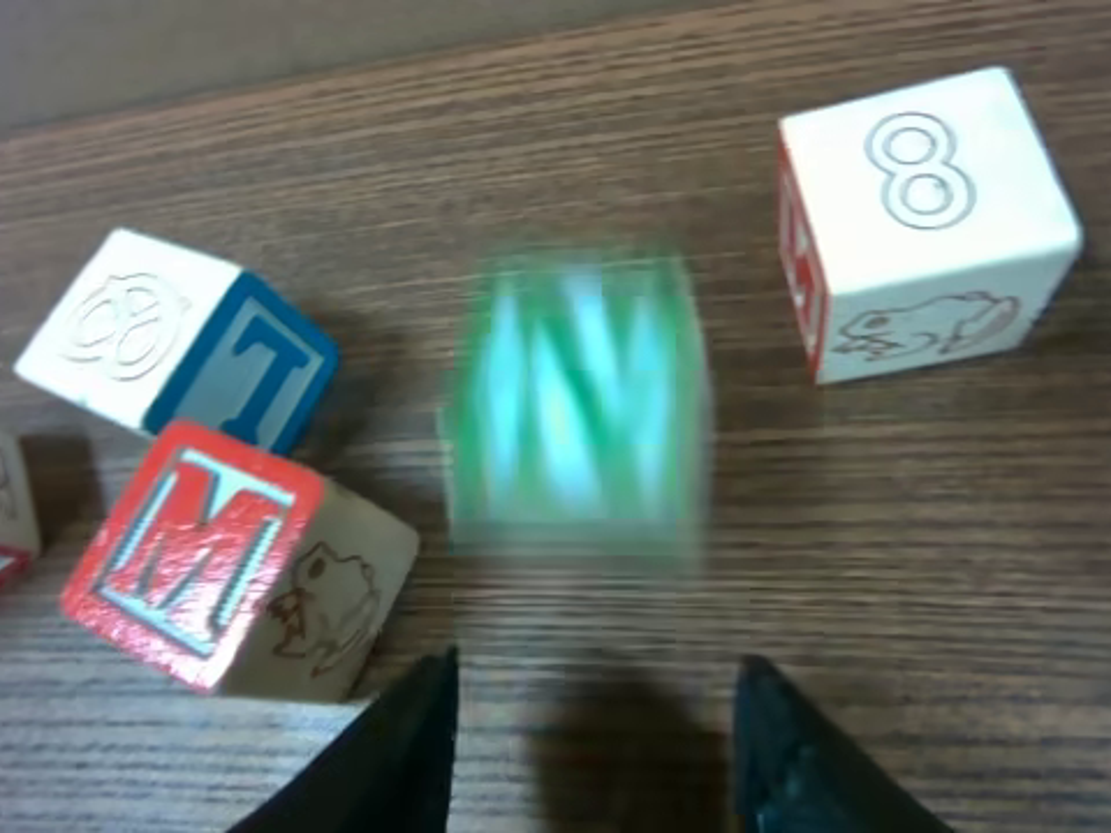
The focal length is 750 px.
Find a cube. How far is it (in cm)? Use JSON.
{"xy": [929, 223], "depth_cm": 9.3}
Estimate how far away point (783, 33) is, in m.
0.151
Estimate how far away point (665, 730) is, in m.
0.106
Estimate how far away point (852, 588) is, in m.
0.108
